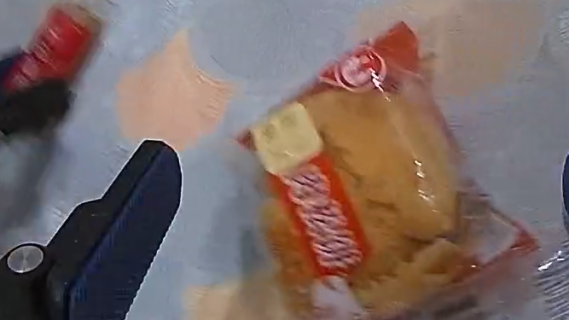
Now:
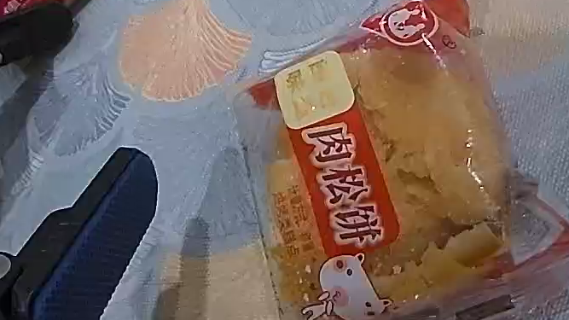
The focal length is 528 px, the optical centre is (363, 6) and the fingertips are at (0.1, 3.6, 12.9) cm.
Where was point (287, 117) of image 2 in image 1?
[267, 163]
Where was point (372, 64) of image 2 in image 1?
[334, 109]
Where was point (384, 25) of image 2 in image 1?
[338, 74]
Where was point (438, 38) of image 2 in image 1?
[386, 81]
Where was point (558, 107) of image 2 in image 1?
[511, 118]
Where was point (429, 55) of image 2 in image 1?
[380, 97]
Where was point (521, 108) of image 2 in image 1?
[477, 125]
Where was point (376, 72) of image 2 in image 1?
[338, 115]
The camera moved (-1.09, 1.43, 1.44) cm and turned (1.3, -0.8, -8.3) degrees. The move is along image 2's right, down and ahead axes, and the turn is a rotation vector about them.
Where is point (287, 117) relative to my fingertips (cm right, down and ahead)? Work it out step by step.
Same point in image 1: (267, 163)
Lens distortion: too large to triangulate
Depth by eye ≈ 10.9 cm
Right of the camera = (x - centre x) · depth / focal length = (287 - 363) · 10.9 / 528 = -1.6 cm
Down from the camera = (y - centre y) · depth / focal length = (117 - 6) · 10.9 / 528 = 2.3 cm
From the fingertips = (right, down, depth) - fingertips = (-1.6, 2.3, 10.9) - (0.1, 3.6, 12.9) = (-1.7, -1.3, -2.0) cm
Would closing now pinch that exact spot? maybe
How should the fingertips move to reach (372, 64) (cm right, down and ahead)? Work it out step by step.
Same point in image 1: (334, 109)
Lens distortion: small
With the camera's turn undone = (334, 109) rotated by (-1.3, 0.8, 8.3) degrees = (326, 117)
Disparity in y = 117 - 64 = 53 px
Pixels from centre = 117 - 6 = 111 px
Depth = (focal length · move down - pixels from centre · move ahead) / disparity = (528 · 1.43 - 111 · 1.44) / 53 = (755.04 - 159.84) / 53 = 595.2 / 53 = 11.2 cm
Right of the camera = (x - centre x) · depth / focal length = (372 - 363) · 11.2 / 528 = 0.2 cm
Down from the camera = (y - centre y) · depth / focal length = (64 - 6) · 11.2 / 528 = 1.2 cm
From the fingertips = (right, down, depth) - fingertips = (0.2, 1.2, 11.2) - (0.1, 3.6, 12.9) = (0.1, -2.4, -1.7) cm
Would closing now pinch that exact spot? no
